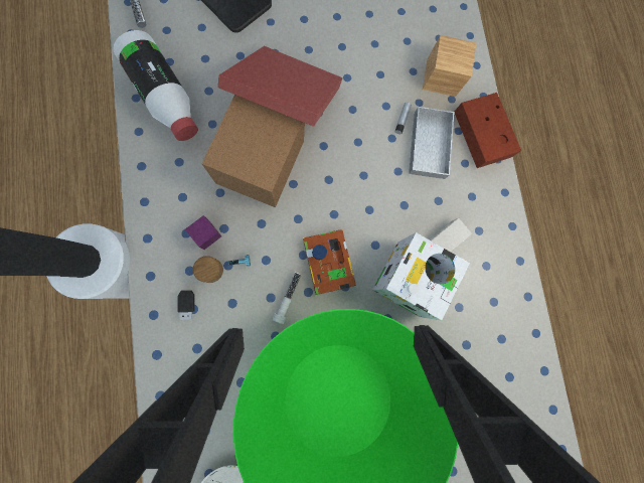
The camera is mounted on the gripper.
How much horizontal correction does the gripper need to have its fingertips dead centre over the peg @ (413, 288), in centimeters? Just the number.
11.7
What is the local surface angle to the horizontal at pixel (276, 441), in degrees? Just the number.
59
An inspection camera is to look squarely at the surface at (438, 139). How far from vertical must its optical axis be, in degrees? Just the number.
0
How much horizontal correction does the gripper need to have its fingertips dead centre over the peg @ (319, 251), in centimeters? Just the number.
7.1
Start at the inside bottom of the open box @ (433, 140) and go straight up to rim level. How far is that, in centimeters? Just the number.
1.5
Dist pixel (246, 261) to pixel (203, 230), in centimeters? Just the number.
6.2
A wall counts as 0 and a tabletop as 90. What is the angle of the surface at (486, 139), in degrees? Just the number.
90
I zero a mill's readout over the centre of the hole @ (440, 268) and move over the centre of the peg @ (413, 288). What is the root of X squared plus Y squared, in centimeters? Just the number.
4.0
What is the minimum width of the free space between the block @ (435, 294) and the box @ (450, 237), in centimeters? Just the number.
0.4
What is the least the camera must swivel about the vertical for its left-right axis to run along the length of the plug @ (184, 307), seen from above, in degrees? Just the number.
87
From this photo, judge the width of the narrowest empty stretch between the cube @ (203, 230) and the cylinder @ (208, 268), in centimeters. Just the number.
1.2
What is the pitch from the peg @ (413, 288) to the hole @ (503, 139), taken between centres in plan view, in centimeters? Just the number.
24.9
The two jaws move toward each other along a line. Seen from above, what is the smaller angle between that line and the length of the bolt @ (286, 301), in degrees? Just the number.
67
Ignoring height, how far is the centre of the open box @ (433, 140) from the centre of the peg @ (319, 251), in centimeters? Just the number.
21.7
